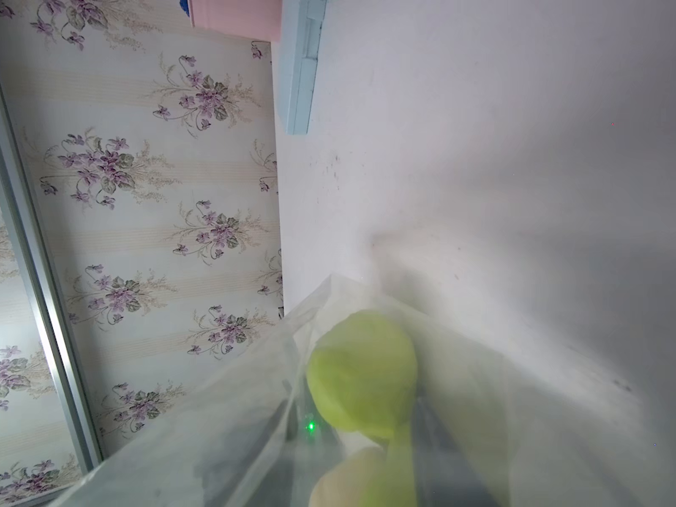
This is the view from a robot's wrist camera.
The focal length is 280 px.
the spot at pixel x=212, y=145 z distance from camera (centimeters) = 55.2
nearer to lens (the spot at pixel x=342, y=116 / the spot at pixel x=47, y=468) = spot at pixel x=342, y=116
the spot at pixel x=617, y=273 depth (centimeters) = 7.7
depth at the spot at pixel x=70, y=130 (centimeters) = 47.0
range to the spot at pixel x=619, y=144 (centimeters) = 7.4
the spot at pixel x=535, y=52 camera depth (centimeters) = 9.2
